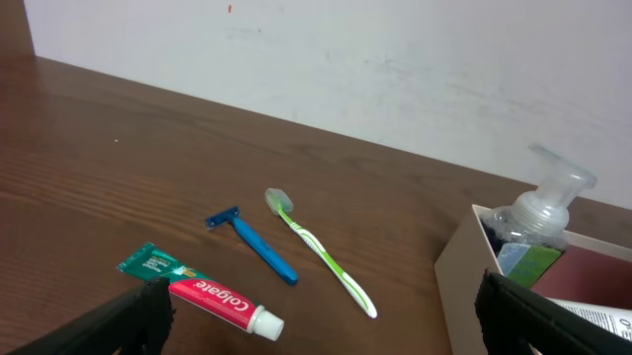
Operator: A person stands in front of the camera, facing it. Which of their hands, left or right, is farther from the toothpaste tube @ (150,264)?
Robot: left
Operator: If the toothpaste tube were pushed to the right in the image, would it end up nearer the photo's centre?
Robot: yes
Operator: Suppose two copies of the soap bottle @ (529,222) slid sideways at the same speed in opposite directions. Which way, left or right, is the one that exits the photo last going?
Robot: left
